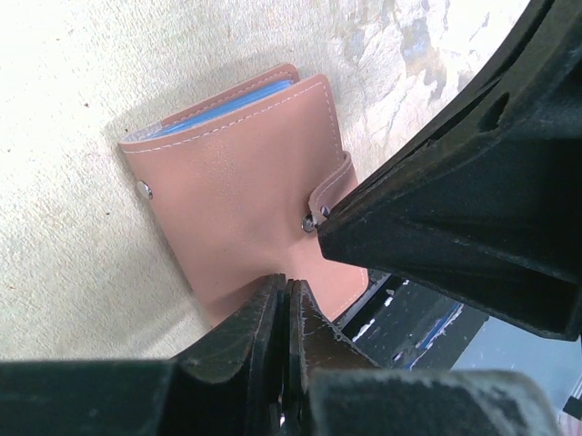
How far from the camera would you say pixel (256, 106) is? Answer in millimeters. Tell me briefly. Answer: The photo places pixel (256, 106) at a depth of 125 millimetres.
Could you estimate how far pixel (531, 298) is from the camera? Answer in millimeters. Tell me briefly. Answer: The camera depth at pixel (531, 298) is 106 millimetres.
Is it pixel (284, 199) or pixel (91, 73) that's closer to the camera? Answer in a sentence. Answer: The nearer to the camera, of pixel (284, 199) and pixel (91, 73), is pixel (91, 73).
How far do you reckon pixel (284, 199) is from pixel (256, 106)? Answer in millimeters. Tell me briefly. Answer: Between pixel (284, 199) and pixel (256, 106), the distance is 34 millimetres.
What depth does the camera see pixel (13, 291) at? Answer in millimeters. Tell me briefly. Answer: The camera sees pixel (13, 291) at a depth of 117 millimetres.
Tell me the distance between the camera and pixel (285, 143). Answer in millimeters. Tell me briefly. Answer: In camera coordinates, pixel (285, 143) has a depth of 135 millimetres.
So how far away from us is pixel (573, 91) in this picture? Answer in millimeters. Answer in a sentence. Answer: The estimated depth of pixel (573, 91) from the camera is 68 millimetres.
